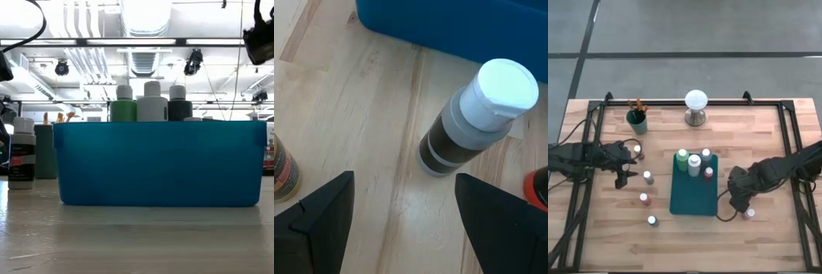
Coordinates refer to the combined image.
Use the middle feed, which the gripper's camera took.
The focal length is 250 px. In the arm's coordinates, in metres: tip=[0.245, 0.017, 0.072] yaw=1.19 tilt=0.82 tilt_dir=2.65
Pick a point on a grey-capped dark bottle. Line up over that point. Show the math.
Grey-capped dark bottle: pixel (473, 114)
Where the gripper would land: (386, 212)
Gap right in the image: about 0.028 m
Gap up in the image: about 0.027 m
Image right, in the arm's axes = (cos(yaw), sin(yaw)) = (cos(1.19), sin(1.19)) = (0.372, 0.928)
Image up, in the arm's axes = (-sin(yaw), cos(yaw)) = (-0.928, 0.372)
Move = gap right * image right + gap up * image up = 0.028 * (0.372, 0.928) + 0.027 * (-0.928, 0.372) = (-0.015, 0.036) m
New position = tip + move = (0.245, 0.017) + (-0.015, 0.036) = (0.230, 0.053) m
Length of the move = sqrt((-0.015)^2 + 0.036^2) = 0.039 m
Lined up already (within 0.02 m)? 0.039 >= 0.02, so no
